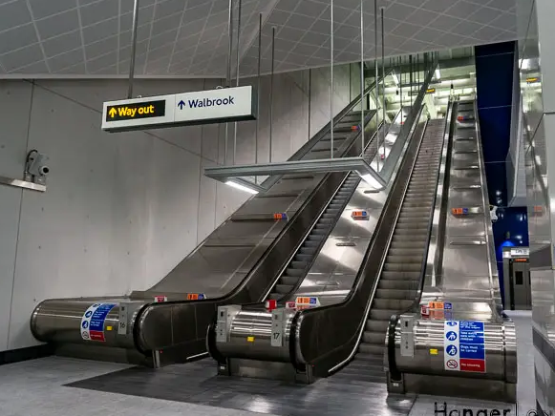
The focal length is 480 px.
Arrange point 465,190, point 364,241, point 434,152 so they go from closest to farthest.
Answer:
point 364,241 → point 465,190 → point 434,152

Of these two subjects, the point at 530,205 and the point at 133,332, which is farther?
the point at 133,332

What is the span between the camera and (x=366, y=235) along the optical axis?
10.1 meters

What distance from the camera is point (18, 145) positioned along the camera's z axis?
23.6 ft

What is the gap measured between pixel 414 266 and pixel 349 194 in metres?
4.10

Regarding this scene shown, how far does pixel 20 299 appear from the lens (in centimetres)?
719

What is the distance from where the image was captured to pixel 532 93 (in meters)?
4.24

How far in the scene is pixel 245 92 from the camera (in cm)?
496

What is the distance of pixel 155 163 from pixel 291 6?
13.4 feet

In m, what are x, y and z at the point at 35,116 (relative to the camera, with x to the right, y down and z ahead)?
(-3.65, -1.38, 7.44)

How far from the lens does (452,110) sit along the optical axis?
62.6ft

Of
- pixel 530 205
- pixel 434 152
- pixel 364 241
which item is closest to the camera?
pixel 530 205

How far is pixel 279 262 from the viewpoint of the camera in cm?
1005

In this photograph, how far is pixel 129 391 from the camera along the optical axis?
5.51 m

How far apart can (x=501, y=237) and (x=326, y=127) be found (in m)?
7.26

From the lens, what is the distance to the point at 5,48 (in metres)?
6.05

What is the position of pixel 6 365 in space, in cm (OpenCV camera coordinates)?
(-372, 217, 681)

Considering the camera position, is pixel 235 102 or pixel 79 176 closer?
pixel 235 102

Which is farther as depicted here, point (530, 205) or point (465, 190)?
point (465, 190)

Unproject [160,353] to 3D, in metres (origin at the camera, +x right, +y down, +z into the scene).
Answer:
(-1.63, 2.05, 6.89)

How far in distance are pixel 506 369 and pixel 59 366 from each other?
5.73 metres

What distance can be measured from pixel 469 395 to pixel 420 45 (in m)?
7.03

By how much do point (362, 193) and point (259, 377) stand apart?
6.77 meters
